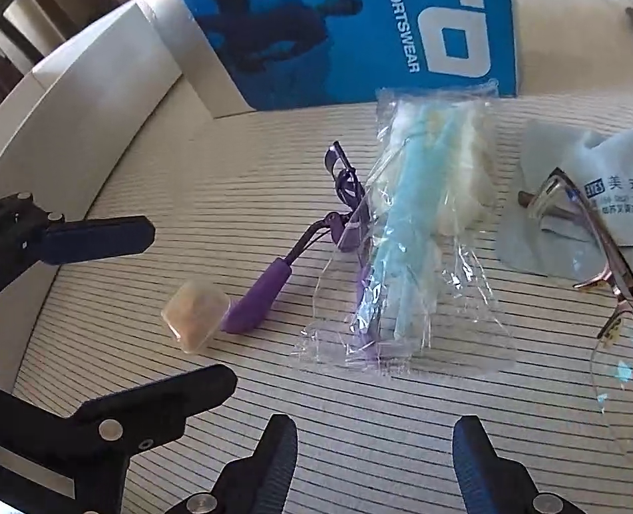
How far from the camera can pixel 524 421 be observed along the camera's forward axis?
0.128m

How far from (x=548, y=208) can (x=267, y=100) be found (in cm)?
20.4

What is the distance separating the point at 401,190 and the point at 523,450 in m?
0.112

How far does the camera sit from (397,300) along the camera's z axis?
0.144 m

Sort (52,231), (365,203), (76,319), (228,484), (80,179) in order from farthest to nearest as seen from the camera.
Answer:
1. (80,179)
2. (76,319)
3. (365,203)
4. (52,231)
5. (228,484)

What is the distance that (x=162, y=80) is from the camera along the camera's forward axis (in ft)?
1.248

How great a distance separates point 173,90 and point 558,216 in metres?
0.387

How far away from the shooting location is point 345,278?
7.52 inches

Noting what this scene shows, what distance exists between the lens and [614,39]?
232mm

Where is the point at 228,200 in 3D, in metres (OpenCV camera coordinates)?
(-0.055, -0.036, 0.255)

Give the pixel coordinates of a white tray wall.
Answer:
(43, 112)

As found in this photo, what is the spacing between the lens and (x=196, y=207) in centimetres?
26.4

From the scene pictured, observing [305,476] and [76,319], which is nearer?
[305,476]

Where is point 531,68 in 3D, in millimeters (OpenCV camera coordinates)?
(139, -136, 235)

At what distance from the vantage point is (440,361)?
0.502 ft

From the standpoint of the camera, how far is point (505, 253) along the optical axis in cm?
16.8

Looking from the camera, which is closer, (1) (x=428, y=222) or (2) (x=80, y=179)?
(1) (x=428, y=222)

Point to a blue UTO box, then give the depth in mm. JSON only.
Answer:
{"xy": [349, 5], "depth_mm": 201}

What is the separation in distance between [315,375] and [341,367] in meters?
0.012

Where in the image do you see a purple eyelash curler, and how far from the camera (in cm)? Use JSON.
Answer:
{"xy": [276, 281], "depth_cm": 19.1}
